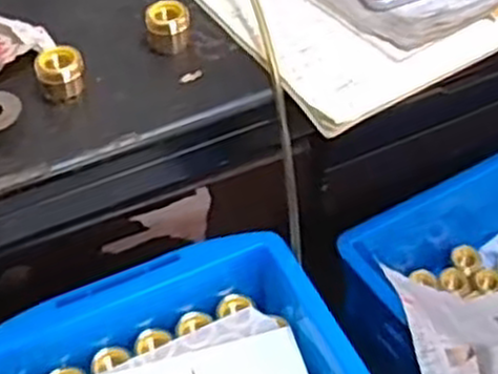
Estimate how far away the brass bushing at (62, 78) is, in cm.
55.0
